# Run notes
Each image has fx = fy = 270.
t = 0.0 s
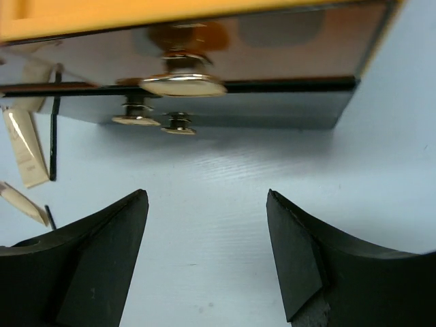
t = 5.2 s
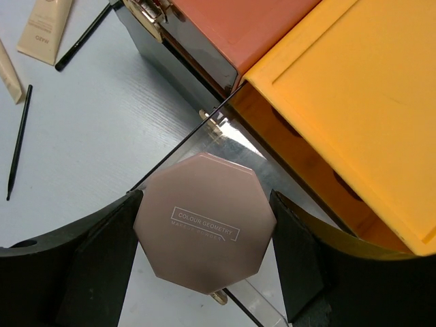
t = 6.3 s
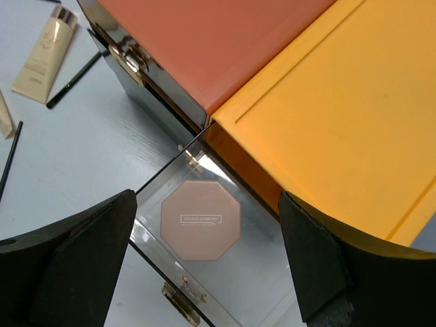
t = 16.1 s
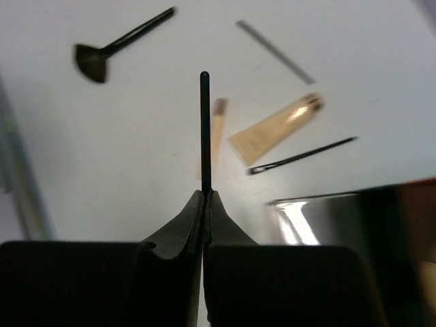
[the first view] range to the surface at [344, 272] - 62 millimetres
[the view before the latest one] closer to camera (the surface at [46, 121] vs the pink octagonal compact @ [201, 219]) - the pink octagonal compact @ [201, 219]
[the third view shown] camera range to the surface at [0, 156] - 383 millimetres
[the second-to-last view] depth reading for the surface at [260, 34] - 200 millimetres
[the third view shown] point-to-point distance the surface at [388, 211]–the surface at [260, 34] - 160 millimetres
